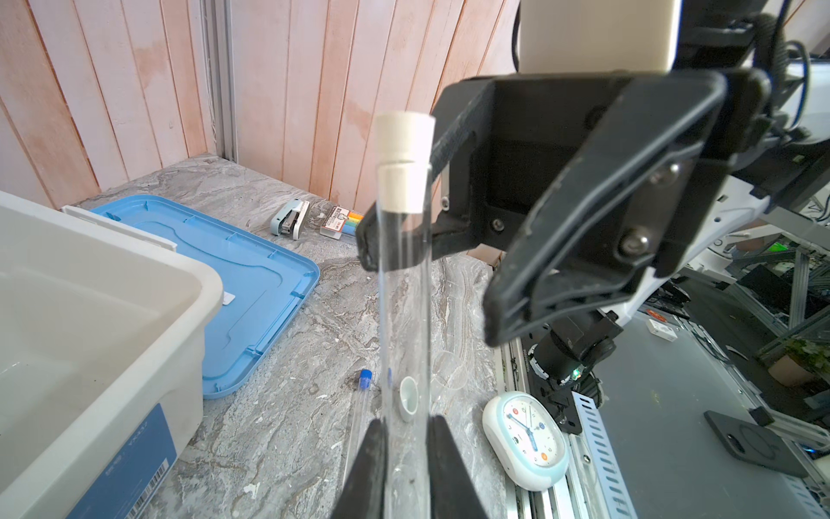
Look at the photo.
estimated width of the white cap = 14 mm.
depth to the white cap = 71 mm.
